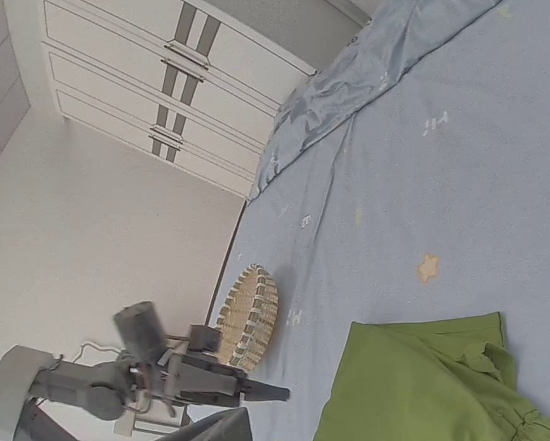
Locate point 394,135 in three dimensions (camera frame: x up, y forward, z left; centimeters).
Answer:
(15.7, 55.5, -20.6)

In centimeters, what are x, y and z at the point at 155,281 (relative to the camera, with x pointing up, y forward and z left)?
(-55.0, 321.2, 116.4)

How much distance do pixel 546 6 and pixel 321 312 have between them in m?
0.59

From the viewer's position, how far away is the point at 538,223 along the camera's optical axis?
8.93 inches

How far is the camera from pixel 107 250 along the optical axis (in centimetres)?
307.5

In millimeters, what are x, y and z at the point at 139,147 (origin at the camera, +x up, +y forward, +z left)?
(563, 2645, 1081)

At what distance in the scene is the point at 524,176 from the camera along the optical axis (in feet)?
0.85

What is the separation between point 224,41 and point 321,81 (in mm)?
673

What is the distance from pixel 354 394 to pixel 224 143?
6.802ft

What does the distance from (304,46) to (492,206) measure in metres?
1.39

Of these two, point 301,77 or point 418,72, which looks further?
point 301,77

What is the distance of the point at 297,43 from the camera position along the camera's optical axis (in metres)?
1.42

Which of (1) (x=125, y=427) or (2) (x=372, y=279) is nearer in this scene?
(2) (x=372, y=279)

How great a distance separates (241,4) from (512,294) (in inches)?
61.68

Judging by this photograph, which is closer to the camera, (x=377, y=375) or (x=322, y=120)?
(x=377, y=375)

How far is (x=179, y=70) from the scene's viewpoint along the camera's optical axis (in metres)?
1.72

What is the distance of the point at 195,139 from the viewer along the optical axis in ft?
7.51

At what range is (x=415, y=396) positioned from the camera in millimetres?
244

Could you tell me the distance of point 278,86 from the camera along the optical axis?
161.5cm

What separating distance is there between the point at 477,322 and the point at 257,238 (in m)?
0.96

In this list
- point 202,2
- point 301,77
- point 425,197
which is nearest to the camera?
point 425,197

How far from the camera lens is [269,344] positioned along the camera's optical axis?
0.69 metres

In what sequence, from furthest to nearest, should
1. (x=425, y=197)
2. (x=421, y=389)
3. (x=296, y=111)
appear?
(x=296, y=111), (x=425, y=197), (x=421, y=389)
